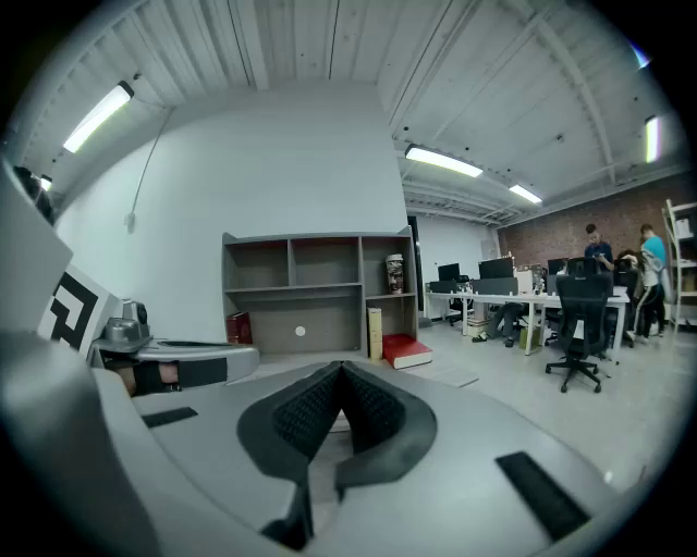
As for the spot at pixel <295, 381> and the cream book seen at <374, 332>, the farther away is the cream book seen at <374, 332>.
